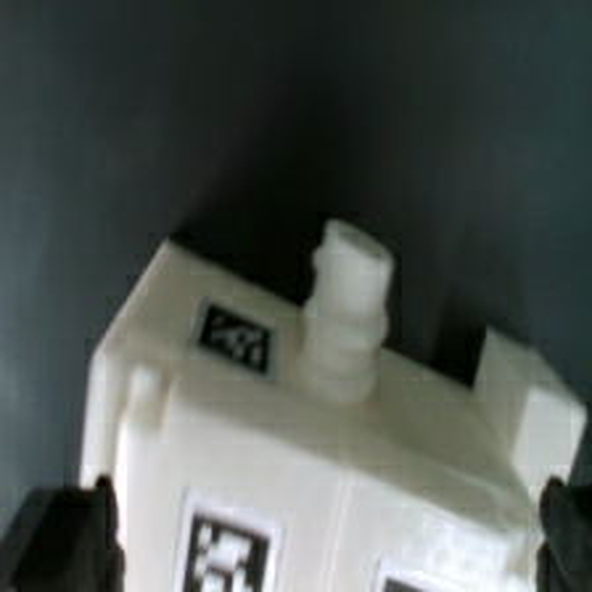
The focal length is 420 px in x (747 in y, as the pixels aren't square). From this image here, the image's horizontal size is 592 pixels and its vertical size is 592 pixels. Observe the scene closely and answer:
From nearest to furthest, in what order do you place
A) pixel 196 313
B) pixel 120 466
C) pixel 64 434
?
pixel 120 466
pixel 196 313
pixel 64 434

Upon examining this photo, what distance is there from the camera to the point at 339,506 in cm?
10.4

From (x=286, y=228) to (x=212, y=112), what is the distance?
34 millimetres

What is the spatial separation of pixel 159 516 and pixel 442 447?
0.079 metres

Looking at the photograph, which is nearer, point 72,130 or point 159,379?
point 159,379

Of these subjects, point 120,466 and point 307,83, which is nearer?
point 120,466

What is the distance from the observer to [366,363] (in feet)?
0.388

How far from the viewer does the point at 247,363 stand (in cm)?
11.5

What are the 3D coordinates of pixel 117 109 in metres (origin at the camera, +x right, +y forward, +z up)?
(-0.061, 0.140, 0.034)

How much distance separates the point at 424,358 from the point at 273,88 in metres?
0.080

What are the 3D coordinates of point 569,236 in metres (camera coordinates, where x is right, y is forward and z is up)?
(0.099, 0.154, 0.011)

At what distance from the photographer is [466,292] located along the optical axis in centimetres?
15.6

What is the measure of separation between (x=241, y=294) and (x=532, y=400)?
9.6cm

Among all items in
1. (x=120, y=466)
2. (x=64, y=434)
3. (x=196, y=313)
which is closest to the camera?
(x=120, y=466)

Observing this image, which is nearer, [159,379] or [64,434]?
[159,379]

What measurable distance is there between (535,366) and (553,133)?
0.047 metres

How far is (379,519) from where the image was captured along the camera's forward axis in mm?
105

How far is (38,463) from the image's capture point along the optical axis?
16.0 cm

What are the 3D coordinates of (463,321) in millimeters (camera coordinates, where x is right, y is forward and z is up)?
(62, 158, -6)

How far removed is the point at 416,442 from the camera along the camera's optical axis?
0.119 meters

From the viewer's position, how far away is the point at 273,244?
0.491 feet

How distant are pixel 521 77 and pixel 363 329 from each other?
0.081m

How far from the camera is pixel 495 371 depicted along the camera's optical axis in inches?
5.92
